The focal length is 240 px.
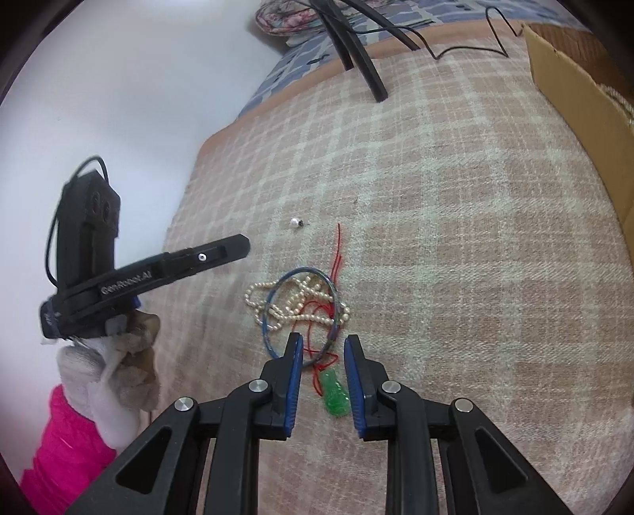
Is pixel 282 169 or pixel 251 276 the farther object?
pixel 282 169

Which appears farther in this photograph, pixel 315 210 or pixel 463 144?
pixel 315 210

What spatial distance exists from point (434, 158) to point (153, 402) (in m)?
0.297

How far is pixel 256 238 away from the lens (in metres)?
0.235

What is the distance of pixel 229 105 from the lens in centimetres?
58.0

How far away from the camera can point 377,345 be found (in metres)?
0.128

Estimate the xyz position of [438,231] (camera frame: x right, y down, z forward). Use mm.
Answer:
(68, -25, 126)

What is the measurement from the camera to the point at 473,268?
10.8cm

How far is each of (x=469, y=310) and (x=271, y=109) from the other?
447 millimetres

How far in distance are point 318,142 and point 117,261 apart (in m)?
0.466

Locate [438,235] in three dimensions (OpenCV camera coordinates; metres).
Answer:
(0.068, -0.022, 0.126)

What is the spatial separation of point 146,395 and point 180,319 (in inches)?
6.16

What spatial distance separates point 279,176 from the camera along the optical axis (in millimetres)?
251

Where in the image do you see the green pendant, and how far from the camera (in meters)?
(336, 398), 0.129 meters

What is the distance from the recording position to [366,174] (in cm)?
17.5

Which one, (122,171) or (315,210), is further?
(122,171)

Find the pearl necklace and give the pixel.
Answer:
[295, 303]

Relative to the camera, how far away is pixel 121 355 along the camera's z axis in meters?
0.126

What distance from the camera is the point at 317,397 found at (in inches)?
5.45
